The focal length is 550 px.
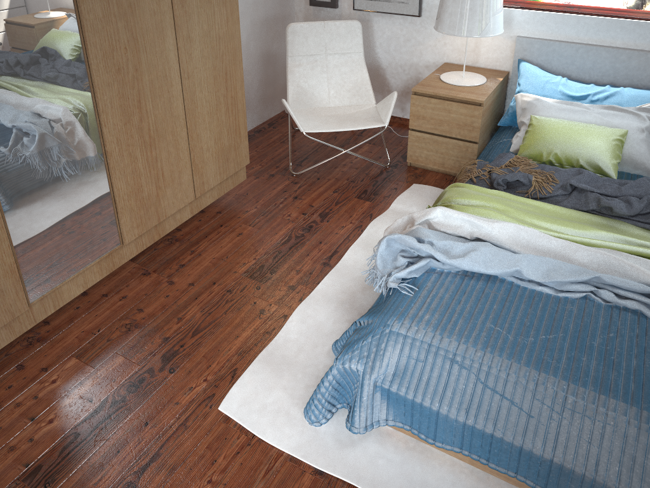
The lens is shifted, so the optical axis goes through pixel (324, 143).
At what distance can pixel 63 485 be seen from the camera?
1636mm

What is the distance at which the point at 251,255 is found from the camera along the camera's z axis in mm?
2649

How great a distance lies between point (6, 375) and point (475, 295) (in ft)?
5.61

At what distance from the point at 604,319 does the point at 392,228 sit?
33.4 inches

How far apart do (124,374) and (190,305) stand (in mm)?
397

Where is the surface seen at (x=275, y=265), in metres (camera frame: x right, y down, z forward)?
(-0.23, 0.57, 2.58)

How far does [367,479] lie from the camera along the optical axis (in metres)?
1.63

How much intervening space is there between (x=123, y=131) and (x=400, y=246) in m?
1.18

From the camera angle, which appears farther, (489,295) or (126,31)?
(126,31)

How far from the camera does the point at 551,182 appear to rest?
98.3 inches

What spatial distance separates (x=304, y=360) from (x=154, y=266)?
0.93 metres

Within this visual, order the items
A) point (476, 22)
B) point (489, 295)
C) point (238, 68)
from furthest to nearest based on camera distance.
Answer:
point (476, 22) > point (238, 68) > point (489, 295)

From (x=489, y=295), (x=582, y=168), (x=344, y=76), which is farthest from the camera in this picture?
(x=344, y=76)

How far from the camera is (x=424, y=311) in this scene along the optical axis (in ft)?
6.12

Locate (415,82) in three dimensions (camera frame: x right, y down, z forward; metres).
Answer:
(0.64, -0.43, 3.93)

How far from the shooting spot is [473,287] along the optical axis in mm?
1971

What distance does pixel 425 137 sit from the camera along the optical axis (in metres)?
3.33

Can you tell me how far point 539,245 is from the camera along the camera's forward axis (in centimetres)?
211

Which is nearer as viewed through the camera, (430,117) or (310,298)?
(310,298)

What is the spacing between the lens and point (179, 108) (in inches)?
97.0

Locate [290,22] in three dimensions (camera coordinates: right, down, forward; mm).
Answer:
(-262, -913, 4187)

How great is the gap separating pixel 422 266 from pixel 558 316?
475mm
